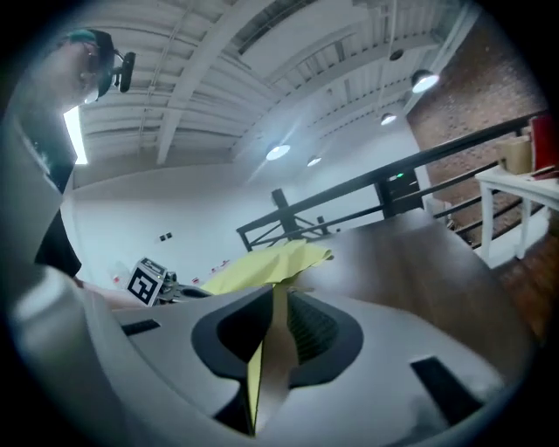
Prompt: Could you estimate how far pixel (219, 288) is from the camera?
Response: ~0.653 metres.

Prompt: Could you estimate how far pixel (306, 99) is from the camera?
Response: ~1.867 metres.

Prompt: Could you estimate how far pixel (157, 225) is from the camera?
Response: ~1.713 metres.

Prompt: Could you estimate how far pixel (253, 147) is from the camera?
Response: ~3.787 metres.

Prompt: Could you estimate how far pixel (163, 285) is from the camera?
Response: ~0.203 metres.

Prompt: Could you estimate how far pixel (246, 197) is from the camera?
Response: ~3.289 metres.

